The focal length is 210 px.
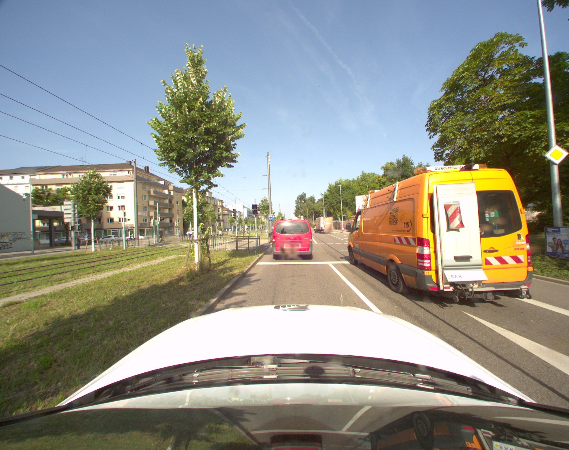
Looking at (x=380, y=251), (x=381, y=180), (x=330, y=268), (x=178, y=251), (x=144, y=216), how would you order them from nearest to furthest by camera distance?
(x=380, y=251) < (x=330, y=268) < (x=178, y=251) < (x=144, y=216) < (x=381, y=180)

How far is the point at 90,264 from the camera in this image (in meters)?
10.4

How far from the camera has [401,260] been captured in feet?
15.0

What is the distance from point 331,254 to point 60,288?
1000 cm

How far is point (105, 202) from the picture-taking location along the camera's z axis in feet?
58.9

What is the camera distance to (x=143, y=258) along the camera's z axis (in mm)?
11693

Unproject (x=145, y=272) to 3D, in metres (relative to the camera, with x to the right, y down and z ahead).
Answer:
(-4.78, 1.62, 7.13)

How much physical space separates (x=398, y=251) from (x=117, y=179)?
2503 inches

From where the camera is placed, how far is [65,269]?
900 cm

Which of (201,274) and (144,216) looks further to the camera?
(144,216)

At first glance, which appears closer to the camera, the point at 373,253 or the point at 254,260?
the point at 373,253

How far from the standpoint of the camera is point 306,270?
23.9ft

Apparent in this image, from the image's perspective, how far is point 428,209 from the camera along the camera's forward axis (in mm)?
3782

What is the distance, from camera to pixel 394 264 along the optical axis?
481 centimetres

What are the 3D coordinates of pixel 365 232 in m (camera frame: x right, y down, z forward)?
(2.44, 0.26, 6.75)

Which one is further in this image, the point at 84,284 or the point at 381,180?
the point at 381,180

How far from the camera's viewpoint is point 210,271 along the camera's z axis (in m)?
6.96

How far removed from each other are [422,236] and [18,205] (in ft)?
140

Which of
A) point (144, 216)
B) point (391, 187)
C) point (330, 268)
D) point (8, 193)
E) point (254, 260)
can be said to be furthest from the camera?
point (144, 216)

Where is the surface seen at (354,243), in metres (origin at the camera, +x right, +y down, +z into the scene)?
(2.46, 0.74, 7.93)

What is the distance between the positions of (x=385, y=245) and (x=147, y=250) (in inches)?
696

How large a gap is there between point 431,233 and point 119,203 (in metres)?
63.6

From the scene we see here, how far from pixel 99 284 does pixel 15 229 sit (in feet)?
115
